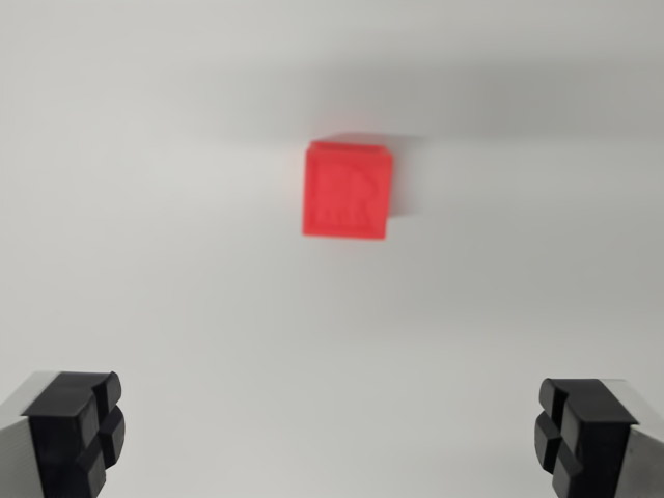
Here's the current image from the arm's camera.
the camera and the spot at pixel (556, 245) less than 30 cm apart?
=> nope
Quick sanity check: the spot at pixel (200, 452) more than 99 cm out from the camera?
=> nope
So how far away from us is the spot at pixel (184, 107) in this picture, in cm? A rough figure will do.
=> 36 cm
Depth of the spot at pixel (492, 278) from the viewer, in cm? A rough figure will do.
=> 39 cm
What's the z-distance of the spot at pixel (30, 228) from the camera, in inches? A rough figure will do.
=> 15 in
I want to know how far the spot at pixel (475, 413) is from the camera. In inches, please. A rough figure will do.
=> 17 in
